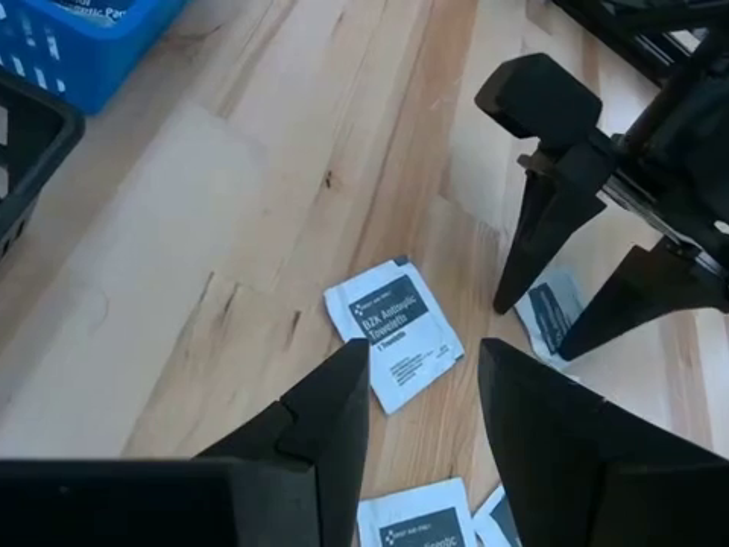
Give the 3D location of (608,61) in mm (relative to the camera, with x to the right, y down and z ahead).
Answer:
(227, -197, 447)

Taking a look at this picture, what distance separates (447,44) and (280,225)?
0.201 metres

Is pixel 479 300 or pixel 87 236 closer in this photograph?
pixel 87 236

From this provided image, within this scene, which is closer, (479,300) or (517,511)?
(517,511)

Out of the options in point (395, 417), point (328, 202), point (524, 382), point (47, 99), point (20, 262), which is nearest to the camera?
point (524, 382)

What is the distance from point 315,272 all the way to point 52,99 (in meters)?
0.111

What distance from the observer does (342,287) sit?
0.214 meters

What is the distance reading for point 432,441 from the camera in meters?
0.204

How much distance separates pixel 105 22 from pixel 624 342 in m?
0.310

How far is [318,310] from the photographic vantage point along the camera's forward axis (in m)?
0.205

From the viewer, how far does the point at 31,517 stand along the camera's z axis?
37mm

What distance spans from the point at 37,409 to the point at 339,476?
4.84 inches

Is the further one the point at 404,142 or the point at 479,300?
the point at 404,142

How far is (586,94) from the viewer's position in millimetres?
208

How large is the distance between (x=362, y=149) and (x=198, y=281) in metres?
0.113

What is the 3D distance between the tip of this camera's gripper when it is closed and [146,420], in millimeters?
103

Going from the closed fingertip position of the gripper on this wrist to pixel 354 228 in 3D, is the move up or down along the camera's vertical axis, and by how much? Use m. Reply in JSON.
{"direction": "up", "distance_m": 0.041}

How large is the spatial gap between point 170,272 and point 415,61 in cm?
20.9

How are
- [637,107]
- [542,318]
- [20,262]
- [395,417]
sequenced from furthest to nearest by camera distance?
1. [637,107]
2. [542,318]
3. [395,417]
4. [20,262]

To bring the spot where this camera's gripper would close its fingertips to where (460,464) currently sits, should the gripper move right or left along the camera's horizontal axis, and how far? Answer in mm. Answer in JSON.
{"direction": "right", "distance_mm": 27}

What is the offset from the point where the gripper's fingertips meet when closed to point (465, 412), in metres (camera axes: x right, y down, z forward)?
(0.031, 0.042, 0.109)

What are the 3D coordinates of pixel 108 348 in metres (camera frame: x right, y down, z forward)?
(-0.084, 0.025, 0.164)

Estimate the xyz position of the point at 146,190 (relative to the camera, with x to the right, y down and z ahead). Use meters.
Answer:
(-0.084, -0.032, 0.193)

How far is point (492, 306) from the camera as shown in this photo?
0.825 ft

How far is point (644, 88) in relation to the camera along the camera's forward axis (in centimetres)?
46.3

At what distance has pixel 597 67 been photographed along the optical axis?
1.418 ft

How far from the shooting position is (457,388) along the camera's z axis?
8.72 inches
